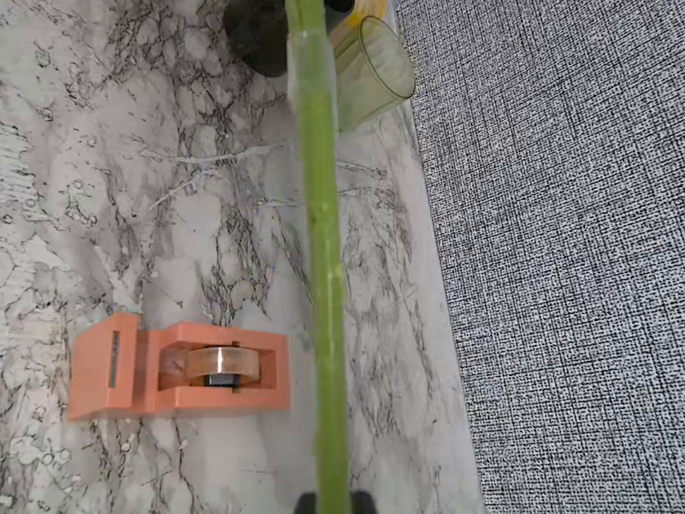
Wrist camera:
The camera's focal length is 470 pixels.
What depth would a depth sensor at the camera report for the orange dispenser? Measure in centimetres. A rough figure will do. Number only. 27
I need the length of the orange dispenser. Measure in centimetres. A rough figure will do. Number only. 12
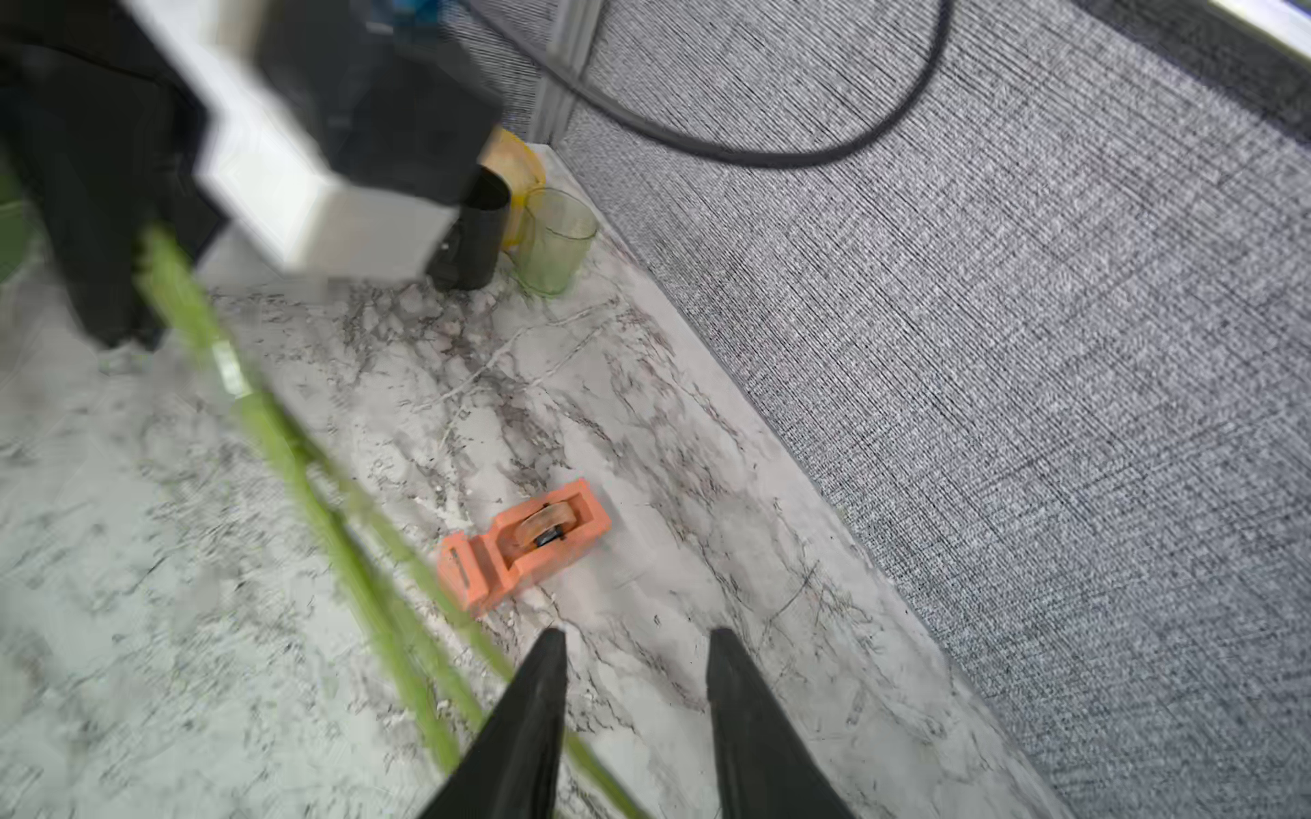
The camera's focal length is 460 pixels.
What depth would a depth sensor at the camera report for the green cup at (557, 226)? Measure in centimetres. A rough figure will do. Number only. 53
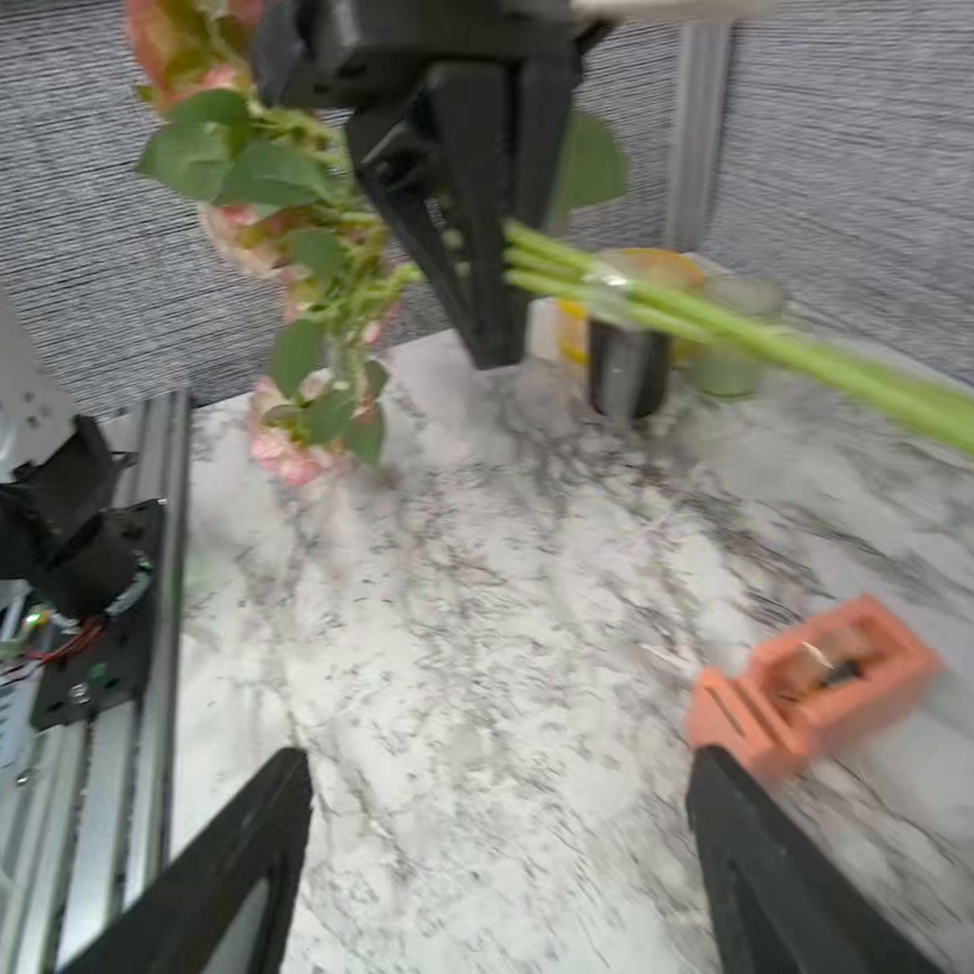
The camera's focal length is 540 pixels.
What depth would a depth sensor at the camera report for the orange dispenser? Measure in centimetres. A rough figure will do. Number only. 28
